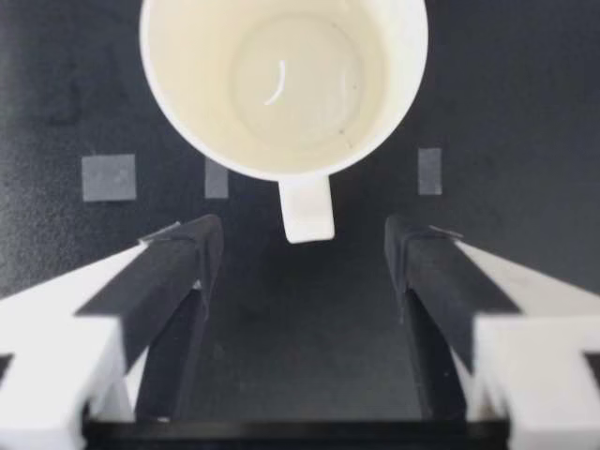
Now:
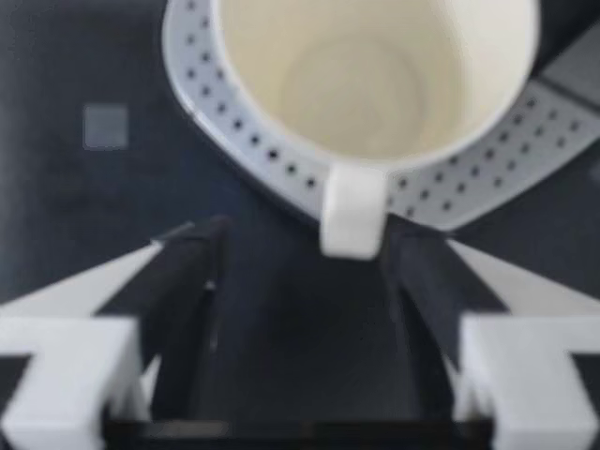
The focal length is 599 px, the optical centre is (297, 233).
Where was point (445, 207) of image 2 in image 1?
out of view
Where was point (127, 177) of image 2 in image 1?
out of view
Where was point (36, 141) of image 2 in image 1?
out of view
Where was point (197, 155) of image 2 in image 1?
out of view
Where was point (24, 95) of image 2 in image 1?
out of view
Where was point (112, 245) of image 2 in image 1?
out of view
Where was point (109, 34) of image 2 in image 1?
out of view
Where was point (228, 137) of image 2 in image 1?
out of view
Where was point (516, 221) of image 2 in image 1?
out of view
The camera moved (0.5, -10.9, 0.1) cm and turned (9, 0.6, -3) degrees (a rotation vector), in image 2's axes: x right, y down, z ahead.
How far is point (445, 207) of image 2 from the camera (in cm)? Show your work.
Match in image 1: out of view, so can't triangulate
Depth: about 22.6 cm
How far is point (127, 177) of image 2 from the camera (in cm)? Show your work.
Match in image 1: out of view, so can't triangulate
Depth: about 26.3 cm
